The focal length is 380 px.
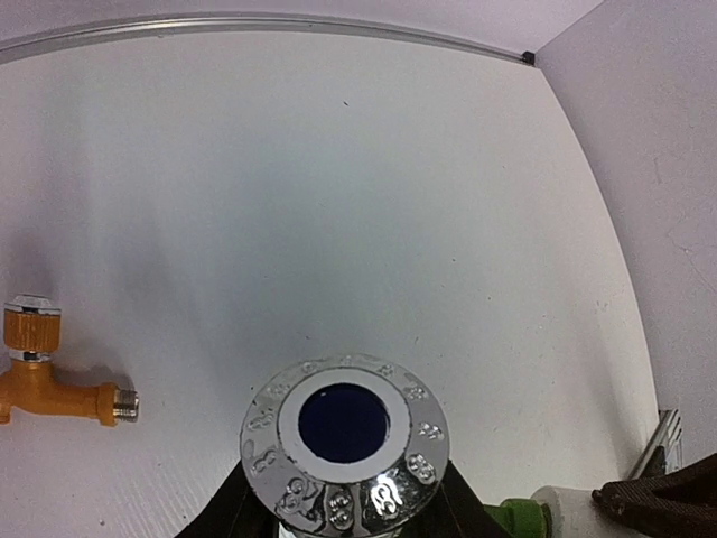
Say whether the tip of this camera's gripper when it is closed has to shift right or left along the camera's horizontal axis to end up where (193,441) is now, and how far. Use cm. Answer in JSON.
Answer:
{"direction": "left", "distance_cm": 10.3}

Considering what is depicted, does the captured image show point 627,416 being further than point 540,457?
Yes

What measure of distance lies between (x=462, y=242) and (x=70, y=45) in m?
0.423

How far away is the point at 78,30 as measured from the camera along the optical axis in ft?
0.827

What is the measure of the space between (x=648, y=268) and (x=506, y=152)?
37.0 cm

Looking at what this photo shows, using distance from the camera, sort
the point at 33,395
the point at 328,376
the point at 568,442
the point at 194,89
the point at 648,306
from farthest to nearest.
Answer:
the point at 648,306
the point at 568,442
the point at 194,89
the point at 33,395
the point at 328,376

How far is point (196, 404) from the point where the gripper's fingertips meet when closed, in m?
0.171

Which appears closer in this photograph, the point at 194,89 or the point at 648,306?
the point at 194,89

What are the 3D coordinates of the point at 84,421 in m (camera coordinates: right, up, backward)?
(-0.169, -0.102, -0.188)

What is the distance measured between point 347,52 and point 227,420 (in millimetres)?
369

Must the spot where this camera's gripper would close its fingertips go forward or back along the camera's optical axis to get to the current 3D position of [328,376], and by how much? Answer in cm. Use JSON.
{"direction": "back", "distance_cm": 2.3}

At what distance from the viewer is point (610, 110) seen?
0.523m

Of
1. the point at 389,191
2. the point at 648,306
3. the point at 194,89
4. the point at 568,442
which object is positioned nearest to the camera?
the point at 194,89

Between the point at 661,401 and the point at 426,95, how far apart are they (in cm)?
69.6

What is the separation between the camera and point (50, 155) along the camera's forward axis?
0.216 metres

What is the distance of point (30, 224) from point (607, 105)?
789 millimetres

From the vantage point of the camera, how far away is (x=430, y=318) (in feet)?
1.067

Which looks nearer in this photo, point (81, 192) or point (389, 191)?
point (81, 192)

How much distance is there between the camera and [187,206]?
25.7 cm

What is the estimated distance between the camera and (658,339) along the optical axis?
528 millimetres

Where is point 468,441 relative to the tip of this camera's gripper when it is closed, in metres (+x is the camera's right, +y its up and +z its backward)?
(0.109, -0.112, -0.217)

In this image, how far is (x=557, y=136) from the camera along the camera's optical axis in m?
0.534

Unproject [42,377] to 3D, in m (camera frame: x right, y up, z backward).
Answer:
(-0.181, -0.068, -0.167)

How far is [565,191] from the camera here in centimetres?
49.6

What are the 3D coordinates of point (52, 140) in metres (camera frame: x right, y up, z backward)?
(-0.225, 0.092, -0.218)

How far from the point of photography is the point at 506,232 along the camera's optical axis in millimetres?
404

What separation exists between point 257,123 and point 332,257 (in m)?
0.129
